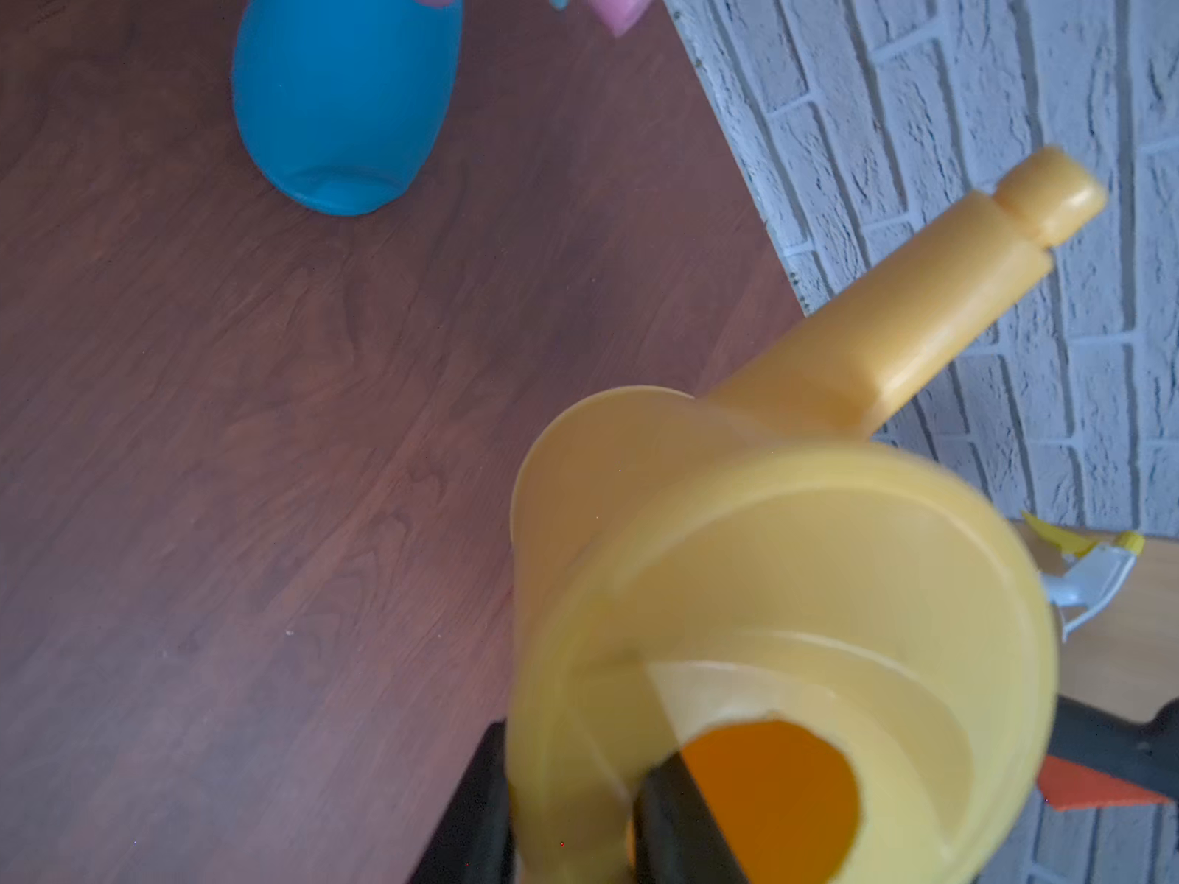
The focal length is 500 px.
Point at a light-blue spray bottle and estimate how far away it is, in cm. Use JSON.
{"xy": [345, 99], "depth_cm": 18.7}
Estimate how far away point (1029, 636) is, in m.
0.07
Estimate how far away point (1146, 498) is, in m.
0.57
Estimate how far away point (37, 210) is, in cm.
20.1
